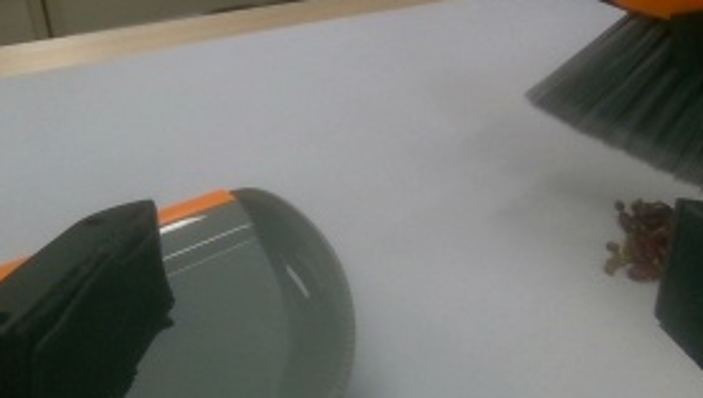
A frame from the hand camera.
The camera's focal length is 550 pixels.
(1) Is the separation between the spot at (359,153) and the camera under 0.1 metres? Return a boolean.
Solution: False
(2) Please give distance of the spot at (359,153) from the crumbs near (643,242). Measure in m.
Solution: 0.157 metres.
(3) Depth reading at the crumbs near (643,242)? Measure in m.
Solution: 0.278 metres.
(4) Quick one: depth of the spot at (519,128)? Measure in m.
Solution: 0.363 metres.
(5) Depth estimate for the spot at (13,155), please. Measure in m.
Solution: 0.282 metres.
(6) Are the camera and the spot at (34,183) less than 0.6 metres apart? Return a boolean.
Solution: True
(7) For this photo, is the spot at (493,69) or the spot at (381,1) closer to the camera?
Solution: The spot at (493,69).
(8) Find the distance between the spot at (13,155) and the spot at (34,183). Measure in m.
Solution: 0.028 metres.
